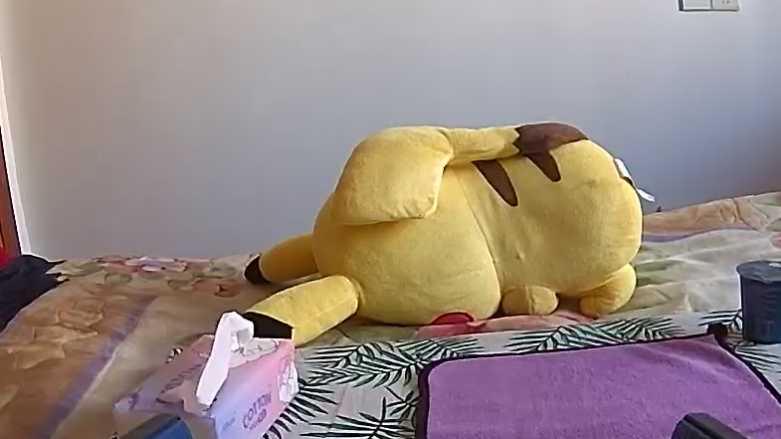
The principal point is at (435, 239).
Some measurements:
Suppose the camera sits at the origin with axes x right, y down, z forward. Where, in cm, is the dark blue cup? [30.7, 4.9, 64.0]
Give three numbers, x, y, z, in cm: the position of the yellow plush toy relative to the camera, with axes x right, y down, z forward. [4.7, -1.3, 82.8]
